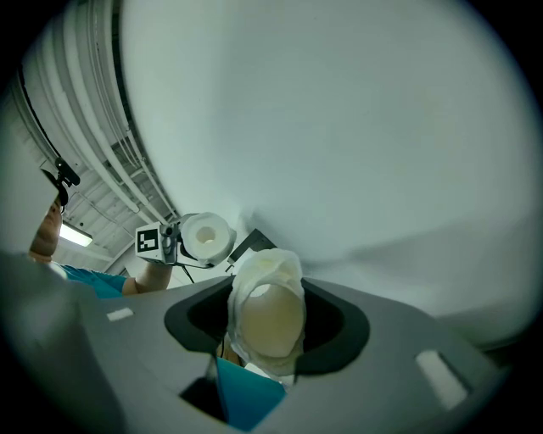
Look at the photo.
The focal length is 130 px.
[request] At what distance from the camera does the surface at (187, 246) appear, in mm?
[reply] 247 mm
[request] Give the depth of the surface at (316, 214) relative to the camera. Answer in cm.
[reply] 17.1 cm
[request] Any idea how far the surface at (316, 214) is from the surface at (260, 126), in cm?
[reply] 13.5 cm
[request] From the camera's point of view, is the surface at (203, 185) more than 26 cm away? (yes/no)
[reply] yes
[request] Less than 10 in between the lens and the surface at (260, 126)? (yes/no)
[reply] yes
